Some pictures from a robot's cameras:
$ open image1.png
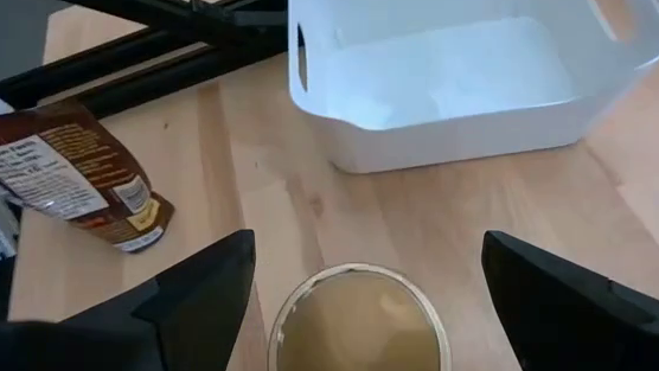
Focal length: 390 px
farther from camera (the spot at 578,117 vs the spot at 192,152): spot at 192,152
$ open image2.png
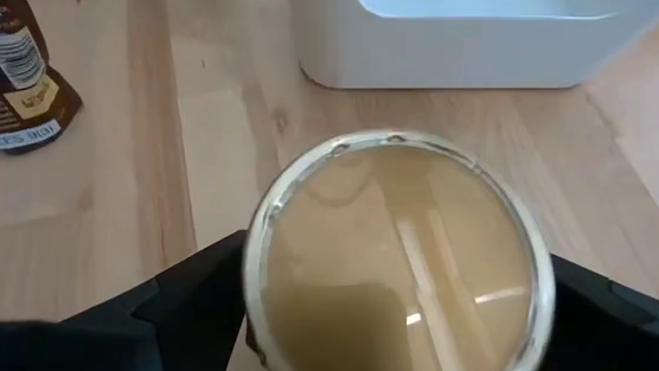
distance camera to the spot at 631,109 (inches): 8.8
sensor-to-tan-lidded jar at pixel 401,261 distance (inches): 3.0
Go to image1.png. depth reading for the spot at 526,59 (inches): 11.2
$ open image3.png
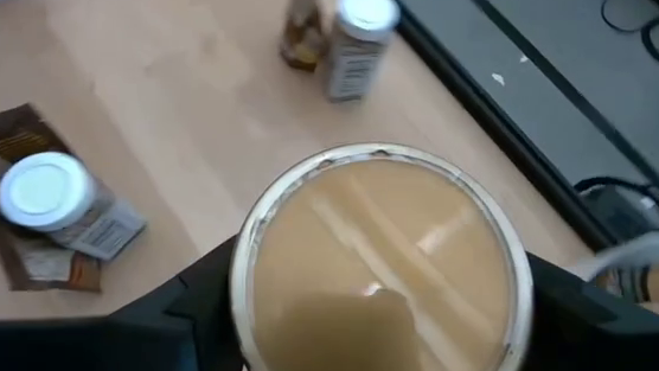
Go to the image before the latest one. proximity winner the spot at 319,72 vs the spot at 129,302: spot at 129,302
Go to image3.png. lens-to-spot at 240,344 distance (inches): 2.7
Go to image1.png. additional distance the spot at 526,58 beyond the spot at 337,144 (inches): 2.0
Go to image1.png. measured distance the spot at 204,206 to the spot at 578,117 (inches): 10.0
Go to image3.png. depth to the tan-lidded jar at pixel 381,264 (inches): 2.9
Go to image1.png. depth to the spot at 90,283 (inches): 10.8
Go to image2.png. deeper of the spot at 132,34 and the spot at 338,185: spot at 132,34
